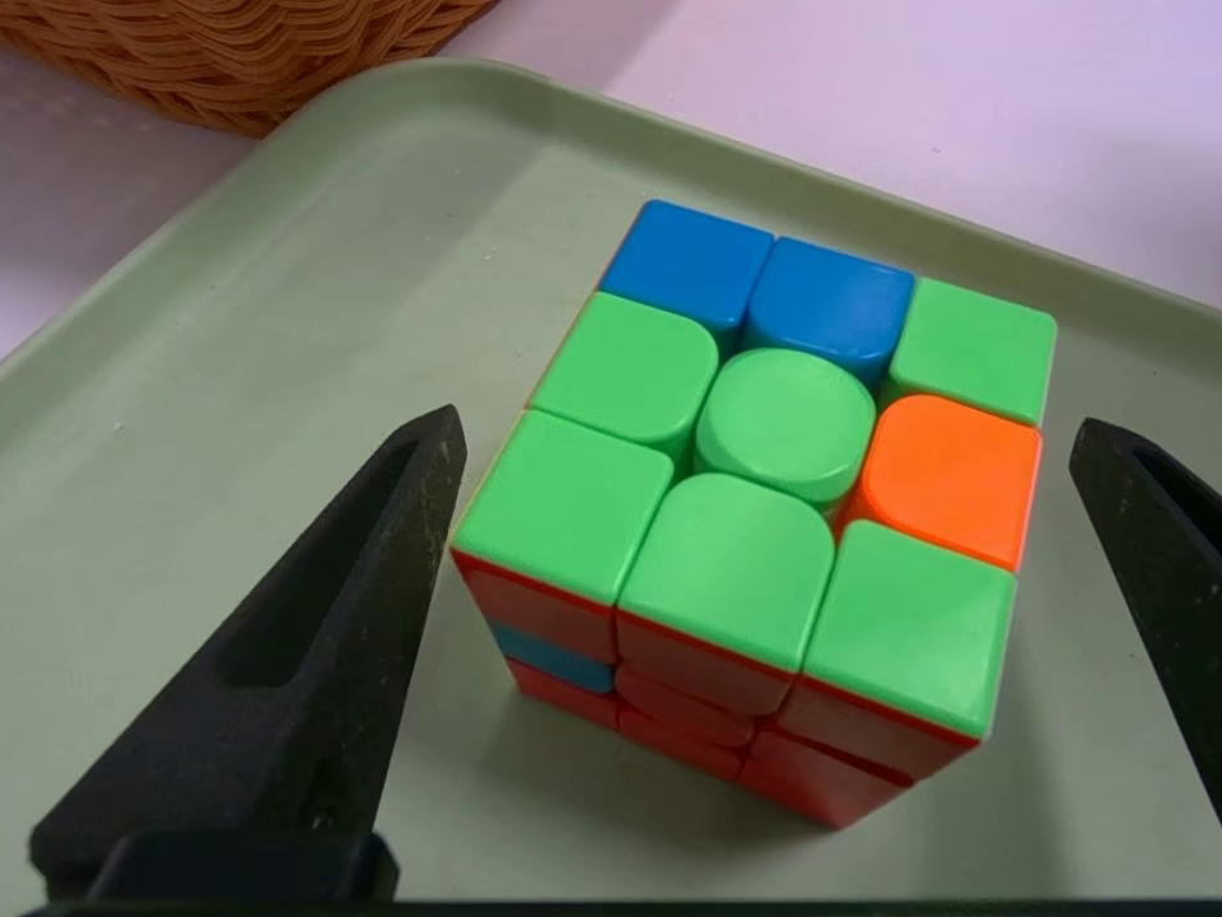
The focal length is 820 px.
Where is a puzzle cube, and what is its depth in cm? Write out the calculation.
Position in the image: (736, 543)
Edge pixels: (508, 439), (1013, 591)
Span in pixels = sqrt((1013 - 508)^2 + (591 - 439)^2) = 527 px
Real span ≈ 5.4 cm
Distance = focal length * real span / span in pixels = 820 * 5.4 / 527 = 8.4 cm
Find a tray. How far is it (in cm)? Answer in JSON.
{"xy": [357, 291], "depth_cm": 17.3}
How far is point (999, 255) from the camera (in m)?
0.17
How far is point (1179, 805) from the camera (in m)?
0.13
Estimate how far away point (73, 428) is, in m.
0.15
